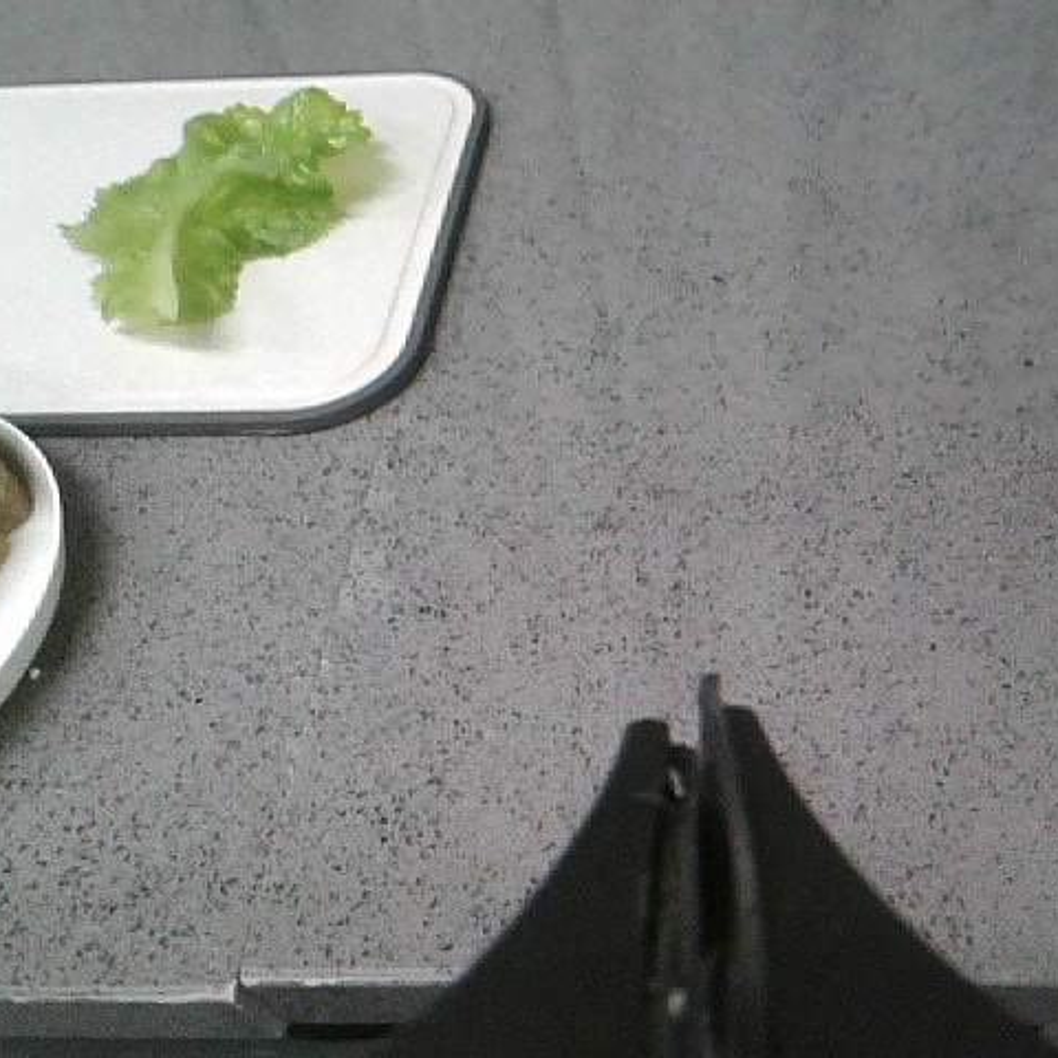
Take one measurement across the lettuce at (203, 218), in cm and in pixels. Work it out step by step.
Real span ~ 13.6 cm
Opposite edges: (96, 303), (346, 106)
Span in the image = sqrt((346 - 96)**2 + (303 - 106)**2) = 318 px
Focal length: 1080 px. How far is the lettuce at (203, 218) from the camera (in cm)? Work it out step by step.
Depth = focal length * real span / span in the image = 1080 * 13.6 / 318 = 46.2 cm
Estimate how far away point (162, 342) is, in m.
0.426
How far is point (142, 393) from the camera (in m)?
0.407
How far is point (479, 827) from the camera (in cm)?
29.8
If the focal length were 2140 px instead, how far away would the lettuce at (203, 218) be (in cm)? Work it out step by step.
Depth = focal length * real span / span in the image = 2140 * 13.6 / 318 = 91.5 cm
